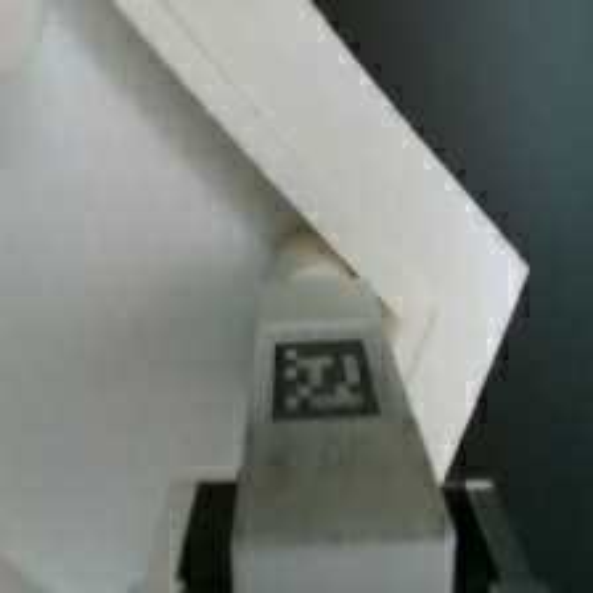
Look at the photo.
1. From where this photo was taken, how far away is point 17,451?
15.2 cm
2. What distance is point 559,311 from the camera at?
15.8 cm
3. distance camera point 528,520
17.1 cm
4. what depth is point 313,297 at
10.4 cm
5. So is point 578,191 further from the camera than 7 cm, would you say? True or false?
true
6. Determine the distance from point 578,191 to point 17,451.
20.9 cm
